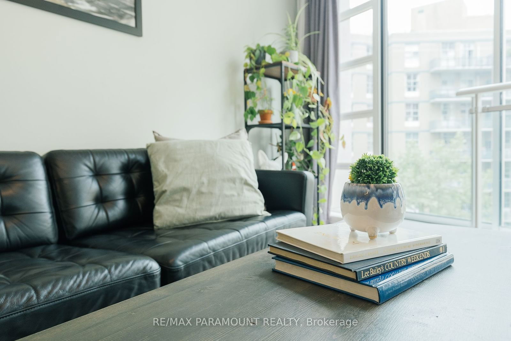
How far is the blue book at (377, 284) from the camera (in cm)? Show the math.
Endpoints: (274, 268), (451, 265)
True span ≈ 35.7 cm
Apparent span = √((451 − 274)² + (268 − 265)²) = 177 px
Focal length ≈ 350 px
Distance = focal length × true span / apparent span = 350 × 35.7 / 177 = 70.6 cm
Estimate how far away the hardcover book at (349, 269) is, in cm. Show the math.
Endpoints: (269, 251), (445, 253)
True span ≈ 36.6 cm
Apparent span = √((445 − 269)² + (253 − 251)²) = 176 px
Distance = focal length × true span / apparent span = 350 × 36.6 / 176 = 72.8 cm
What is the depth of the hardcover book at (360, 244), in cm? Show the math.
Endpoints: (276, 239), (441, 239)
True span ≈ 36.9 cm
Apparent span = 441 − 276 = 165 px
Distance = focal length × true span / apparent span = 350 × 36.9 / 165 = 78.3 cm
